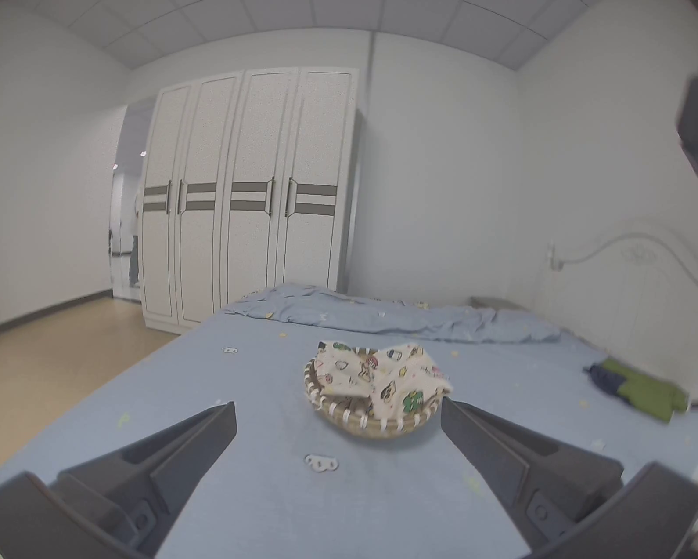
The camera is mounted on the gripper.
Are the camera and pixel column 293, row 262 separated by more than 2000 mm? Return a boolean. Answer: false
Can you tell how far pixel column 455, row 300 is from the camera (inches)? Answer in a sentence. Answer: Pixel column 455, row 300 has a depth from the camera of 76.9 in.
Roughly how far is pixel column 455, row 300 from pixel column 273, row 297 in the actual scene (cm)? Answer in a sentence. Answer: The 3D distance between pixel column 455, row 300 and pixel column 273, row 297 comes to 161.1 cm.
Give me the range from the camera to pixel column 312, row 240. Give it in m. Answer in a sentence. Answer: The z-distance from the camera to pixel column 312, row 240 is 1.373 m.
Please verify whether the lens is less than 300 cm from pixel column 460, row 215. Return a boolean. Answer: true
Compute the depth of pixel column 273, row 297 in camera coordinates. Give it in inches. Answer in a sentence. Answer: From where the picture was taken, pixel column 273, row 297 is about 41.5 in away.
